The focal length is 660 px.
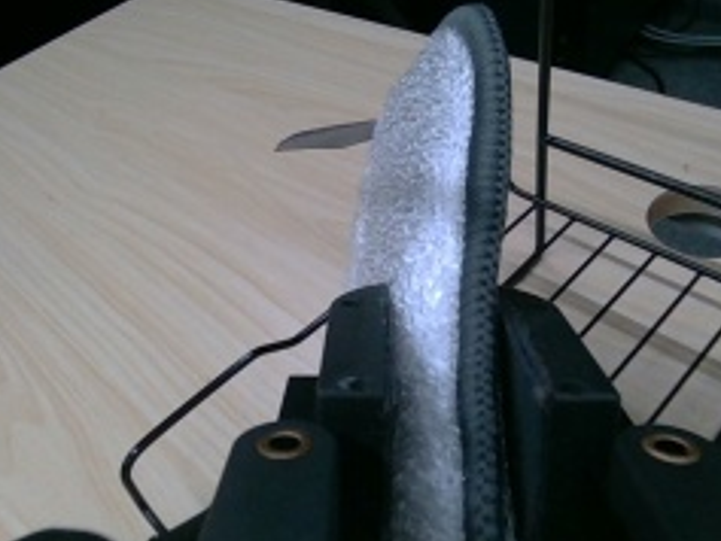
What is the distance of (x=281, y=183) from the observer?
376 mm

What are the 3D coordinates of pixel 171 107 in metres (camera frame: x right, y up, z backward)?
(-0.130, 0.112, -0.461)

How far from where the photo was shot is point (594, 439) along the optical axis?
0.230ft

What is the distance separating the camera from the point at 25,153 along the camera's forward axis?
1.500 ft

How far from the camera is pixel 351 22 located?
19.64 inches

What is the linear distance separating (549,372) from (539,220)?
218 millimetres

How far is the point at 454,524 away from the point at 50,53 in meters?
0.60

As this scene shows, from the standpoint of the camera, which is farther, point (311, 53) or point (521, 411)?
point (311, 53)

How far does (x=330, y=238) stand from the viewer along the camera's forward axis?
336 millimetres

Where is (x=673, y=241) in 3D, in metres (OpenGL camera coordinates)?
(0.143, 0.013, -0.299)

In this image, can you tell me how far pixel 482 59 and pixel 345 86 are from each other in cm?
33.5

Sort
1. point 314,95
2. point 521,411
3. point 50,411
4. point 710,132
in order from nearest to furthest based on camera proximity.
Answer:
point 521,411 → point 50,411 → point 710,132 → point 314,95

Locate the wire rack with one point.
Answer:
(704, 293)

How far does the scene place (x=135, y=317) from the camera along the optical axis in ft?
1.06

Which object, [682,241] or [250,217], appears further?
[250,217]

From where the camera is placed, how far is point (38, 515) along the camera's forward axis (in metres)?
0.26

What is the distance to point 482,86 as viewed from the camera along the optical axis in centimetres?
10.8

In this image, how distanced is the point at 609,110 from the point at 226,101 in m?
0.25

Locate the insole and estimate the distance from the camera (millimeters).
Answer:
(430,232), 100 millimeters
